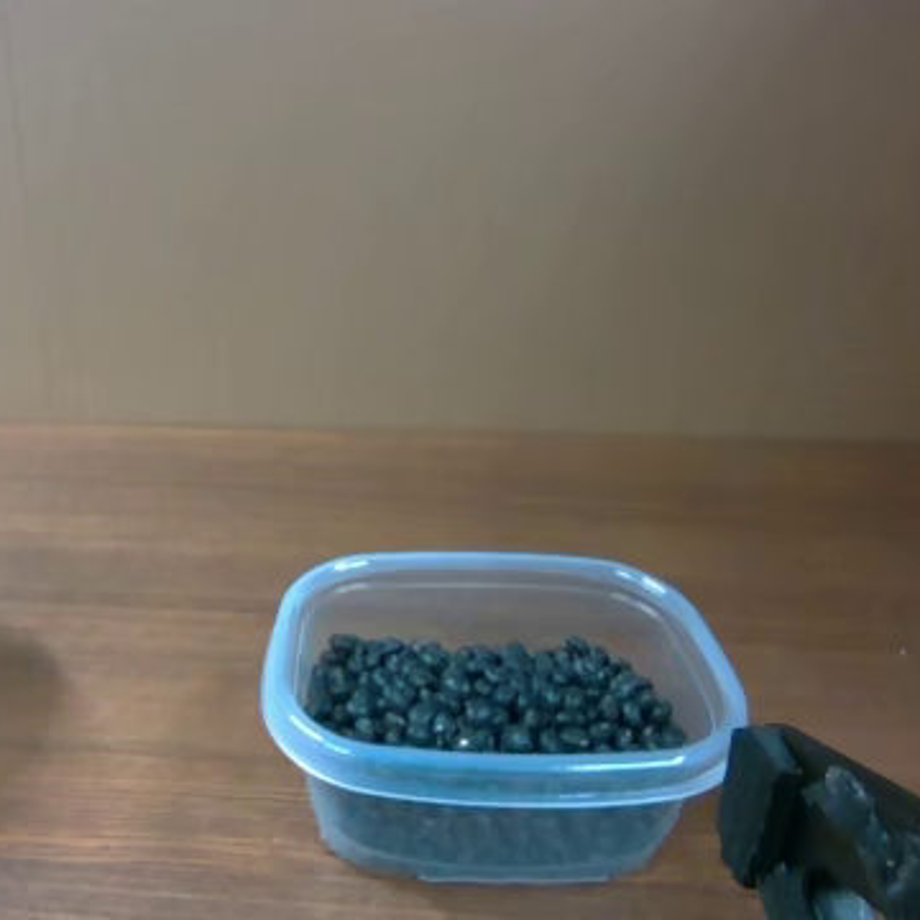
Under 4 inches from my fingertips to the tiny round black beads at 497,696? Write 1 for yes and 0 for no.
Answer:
0
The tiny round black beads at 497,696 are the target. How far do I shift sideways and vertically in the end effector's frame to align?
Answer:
right by 2.0 inches; down by 4.9 inches
